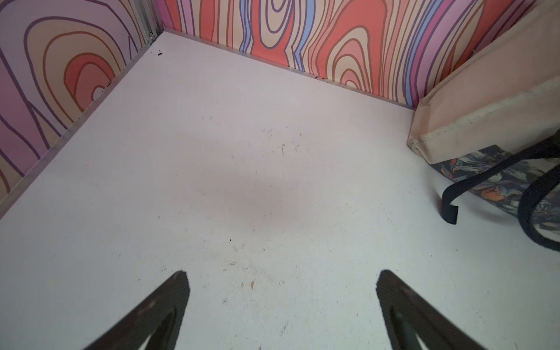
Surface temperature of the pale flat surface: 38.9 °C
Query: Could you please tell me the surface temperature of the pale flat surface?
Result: It is 38.9 °C.
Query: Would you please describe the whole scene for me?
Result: A pale, flat surface with small brownish marks and specks fills most of the view, bordered at the back and left by panels with a colorful wavy pattern. At the right is a beige fabric item with a patterned lower part and dark straps. Two dark gripper fingers reach in from the bottom edge.
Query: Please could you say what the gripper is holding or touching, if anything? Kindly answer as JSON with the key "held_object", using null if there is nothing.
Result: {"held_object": null}
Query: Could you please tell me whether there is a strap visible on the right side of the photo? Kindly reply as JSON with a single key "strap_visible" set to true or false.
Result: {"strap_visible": true}
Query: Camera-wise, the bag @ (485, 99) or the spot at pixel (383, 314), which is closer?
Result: the spot at pixel (383, 314)
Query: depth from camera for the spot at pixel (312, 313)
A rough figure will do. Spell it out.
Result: twenty-four centimetres
